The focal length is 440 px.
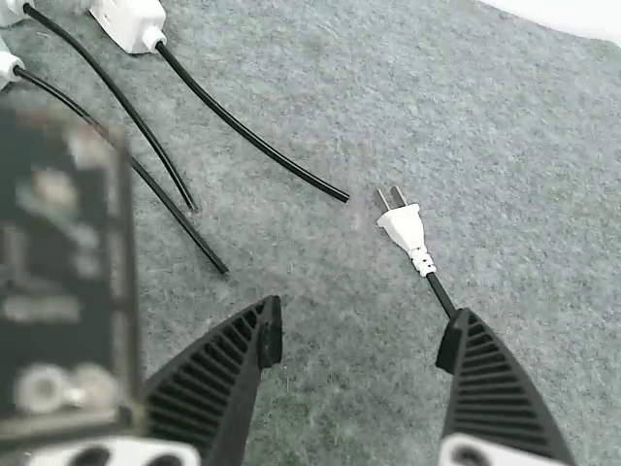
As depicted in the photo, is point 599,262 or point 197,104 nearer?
point 197,104

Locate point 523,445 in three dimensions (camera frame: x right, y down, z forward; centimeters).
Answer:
(3.7, 3.8, 7.9)

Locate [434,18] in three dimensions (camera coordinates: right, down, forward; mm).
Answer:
(100, -186, 381)

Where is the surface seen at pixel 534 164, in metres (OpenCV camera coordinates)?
(0.159, -0.051, 0.326)

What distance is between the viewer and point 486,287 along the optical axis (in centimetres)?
24.8

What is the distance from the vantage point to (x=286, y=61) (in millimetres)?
282

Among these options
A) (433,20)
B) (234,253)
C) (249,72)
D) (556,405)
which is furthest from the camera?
(433,20)

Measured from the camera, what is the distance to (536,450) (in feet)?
0.253

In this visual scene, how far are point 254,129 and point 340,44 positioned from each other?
11.5 cm

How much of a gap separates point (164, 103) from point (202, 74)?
0.109ft

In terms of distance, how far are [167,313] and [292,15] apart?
232mm

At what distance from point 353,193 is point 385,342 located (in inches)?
3.33

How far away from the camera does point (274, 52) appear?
0.282 metres

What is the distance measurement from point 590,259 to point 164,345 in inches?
10.75

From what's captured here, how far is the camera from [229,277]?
19.5 cm

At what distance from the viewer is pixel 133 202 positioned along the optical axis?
196 millimetres

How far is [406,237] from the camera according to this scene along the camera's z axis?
0.233 metres

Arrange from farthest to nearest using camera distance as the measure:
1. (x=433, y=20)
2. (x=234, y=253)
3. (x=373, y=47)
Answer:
(x=433, y=20) > (x=373, y=47) > (x=234, y=253)

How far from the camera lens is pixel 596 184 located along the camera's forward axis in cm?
34.3

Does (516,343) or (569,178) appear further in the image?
(569,178)

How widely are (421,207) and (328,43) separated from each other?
13.8cm

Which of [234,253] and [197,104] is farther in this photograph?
[197,104]

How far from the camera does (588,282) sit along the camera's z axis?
0.282 meters
